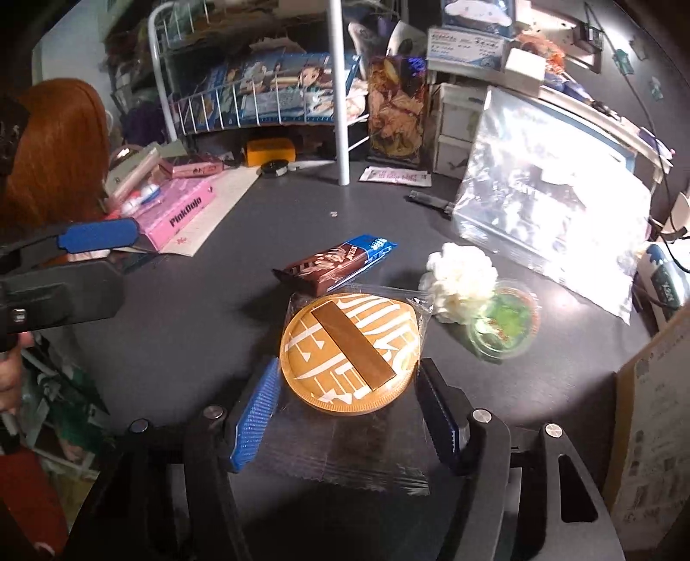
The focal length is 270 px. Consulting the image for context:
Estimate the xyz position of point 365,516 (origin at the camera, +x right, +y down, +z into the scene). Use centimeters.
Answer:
(1.0, 10.6, 9.4)

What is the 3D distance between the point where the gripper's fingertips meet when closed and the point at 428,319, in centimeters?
6.6

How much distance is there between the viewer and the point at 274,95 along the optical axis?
0.25 m

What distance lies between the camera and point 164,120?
332mm

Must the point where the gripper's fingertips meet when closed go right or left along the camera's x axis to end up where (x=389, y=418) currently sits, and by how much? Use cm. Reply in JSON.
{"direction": "right", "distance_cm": 2.1}

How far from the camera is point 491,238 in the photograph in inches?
8.09

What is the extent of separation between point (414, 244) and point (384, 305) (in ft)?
0.33

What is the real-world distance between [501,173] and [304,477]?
279 millimetres

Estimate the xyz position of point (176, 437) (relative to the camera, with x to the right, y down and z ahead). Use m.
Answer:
(-0.054, 0.046, 0.064)

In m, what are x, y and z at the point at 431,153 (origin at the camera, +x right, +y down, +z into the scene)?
(0.113, -0.182, 0.296)

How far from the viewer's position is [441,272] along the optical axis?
0.15 m

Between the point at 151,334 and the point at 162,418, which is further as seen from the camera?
the point at 151,334

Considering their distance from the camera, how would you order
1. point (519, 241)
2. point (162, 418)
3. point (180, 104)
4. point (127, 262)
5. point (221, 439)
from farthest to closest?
point (180, 104) > point (127, 262) > point (519, 241) > point (162, 418) > point (221, 439)

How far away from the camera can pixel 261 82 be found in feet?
0.84

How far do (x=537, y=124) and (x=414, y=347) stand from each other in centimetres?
25.7

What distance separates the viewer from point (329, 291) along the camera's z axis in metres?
0.15

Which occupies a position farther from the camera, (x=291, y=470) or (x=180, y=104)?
(x=180, y=104)

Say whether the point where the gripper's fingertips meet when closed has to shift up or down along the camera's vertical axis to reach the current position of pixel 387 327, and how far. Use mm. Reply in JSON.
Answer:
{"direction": "up", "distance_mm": 21}

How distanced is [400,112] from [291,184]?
0.550ft

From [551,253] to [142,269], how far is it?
401mm

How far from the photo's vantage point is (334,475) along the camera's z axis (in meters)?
0.11

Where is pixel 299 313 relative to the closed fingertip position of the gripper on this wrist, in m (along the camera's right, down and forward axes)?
(-0.024, -0.027, 0.006)

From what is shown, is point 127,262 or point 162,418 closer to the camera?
point 162,418

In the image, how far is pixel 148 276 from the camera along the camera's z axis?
21.1cm

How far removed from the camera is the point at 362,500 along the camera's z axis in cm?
9.9

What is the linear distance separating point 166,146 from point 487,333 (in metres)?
0.51

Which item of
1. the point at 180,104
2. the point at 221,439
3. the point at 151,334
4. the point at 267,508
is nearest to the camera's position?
the point at 221,439
